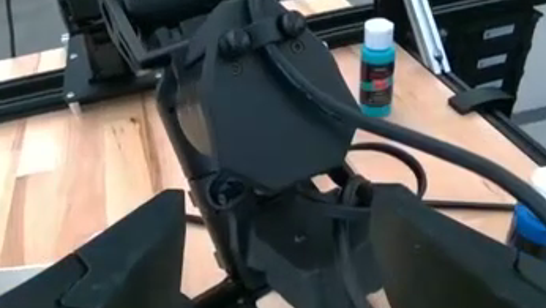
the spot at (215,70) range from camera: 19 cm
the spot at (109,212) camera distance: 46 cm
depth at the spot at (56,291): 6 cm
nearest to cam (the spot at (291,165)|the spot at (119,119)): The spot at (291,165)
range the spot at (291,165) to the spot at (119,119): 42 cm
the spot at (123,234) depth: 8 cm
